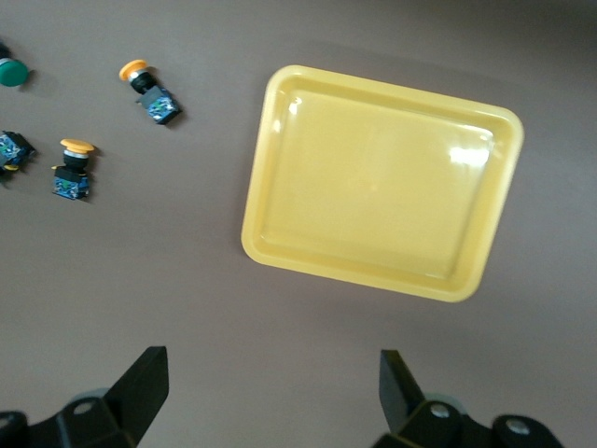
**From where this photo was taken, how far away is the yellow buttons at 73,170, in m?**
Around 0.496 metres.

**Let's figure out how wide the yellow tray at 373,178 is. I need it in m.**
Something like 0.338 metres.

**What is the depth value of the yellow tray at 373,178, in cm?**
It's about 50.1 centimetres away.

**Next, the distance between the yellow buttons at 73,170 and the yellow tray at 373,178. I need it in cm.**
It comes to 41.6 centimetres.

